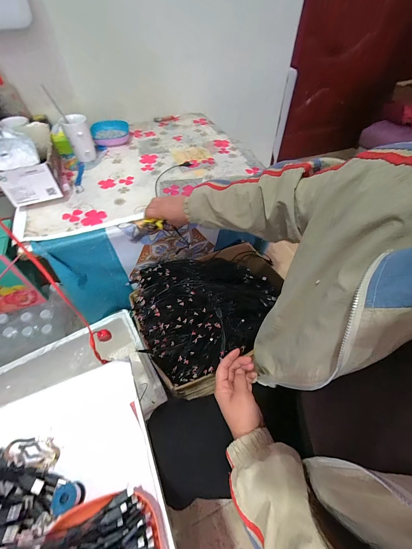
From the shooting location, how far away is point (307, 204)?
0.350 m

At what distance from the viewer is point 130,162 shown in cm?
79.7

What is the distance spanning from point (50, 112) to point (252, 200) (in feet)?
2.692

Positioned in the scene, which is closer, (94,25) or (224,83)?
(94,25)

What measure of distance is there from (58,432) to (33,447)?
3.4 cm

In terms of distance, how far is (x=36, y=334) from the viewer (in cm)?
78.1

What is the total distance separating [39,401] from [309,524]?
408 mm

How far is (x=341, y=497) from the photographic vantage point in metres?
0.218

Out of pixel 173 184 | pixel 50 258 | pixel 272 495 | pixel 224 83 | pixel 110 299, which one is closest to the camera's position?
pixel 272 495

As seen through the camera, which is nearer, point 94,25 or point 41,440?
point 41,440

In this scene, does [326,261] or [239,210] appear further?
[239,210]

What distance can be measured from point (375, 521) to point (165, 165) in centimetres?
83.7

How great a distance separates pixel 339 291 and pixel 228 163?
2.185 ft

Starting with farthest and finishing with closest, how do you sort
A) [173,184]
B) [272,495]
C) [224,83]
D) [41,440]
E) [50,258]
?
[224,83] → [173,184] → [50,258] → [41,440] → [272,495]

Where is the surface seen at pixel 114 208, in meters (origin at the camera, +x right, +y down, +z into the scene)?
(-0.245, -0.177, 0.660)

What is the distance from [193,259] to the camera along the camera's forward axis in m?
0.877

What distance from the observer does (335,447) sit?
0.745ft

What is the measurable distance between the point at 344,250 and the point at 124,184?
0.652 m

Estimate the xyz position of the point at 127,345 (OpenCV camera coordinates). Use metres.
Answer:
(-0.299, 0.269, 0.934)

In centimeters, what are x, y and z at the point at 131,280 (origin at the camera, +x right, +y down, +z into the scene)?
(-23.8, 2.1, 77.8)

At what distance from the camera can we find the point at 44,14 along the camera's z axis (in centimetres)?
73.2

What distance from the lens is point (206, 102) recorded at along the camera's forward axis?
1.225m

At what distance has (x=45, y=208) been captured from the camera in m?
0.655
